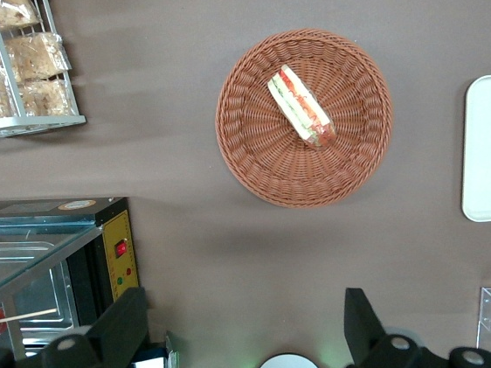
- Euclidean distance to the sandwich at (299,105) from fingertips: 39.5 cm
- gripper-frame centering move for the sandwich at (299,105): right: 5.4 cm / up: 11.2 cm
